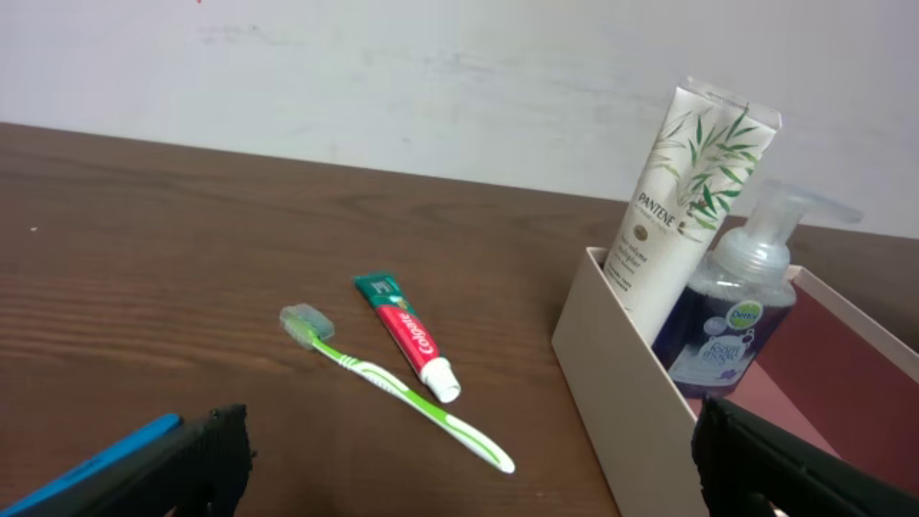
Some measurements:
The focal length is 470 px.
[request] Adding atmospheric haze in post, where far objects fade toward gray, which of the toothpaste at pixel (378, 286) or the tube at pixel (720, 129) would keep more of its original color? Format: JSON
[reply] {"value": "the tube"}
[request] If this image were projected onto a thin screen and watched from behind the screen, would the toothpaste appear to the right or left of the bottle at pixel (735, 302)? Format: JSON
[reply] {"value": "right"}
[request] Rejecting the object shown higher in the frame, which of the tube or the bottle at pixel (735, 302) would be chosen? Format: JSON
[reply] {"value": "the bottle"}
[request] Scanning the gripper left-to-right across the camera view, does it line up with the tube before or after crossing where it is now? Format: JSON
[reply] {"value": "after"}
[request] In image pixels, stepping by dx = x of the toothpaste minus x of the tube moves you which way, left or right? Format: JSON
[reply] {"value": "left"}
